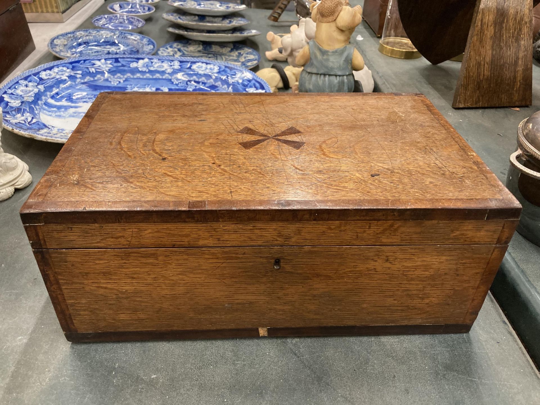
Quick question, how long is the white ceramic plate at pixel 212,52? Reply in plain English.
Judging from the image, the white ceramic plate at pixel 212,52 is about 0.21 m long.
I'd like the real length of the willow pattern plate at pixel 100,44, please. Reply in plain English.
Measured end to end, the willow pattern plate at pixel 100,44 is approximately 0.21 m.
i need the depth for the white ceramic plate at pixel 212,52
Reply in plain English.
The distance from the camera to the white ceramic plate at pixel 212,52 is 1.26 m.
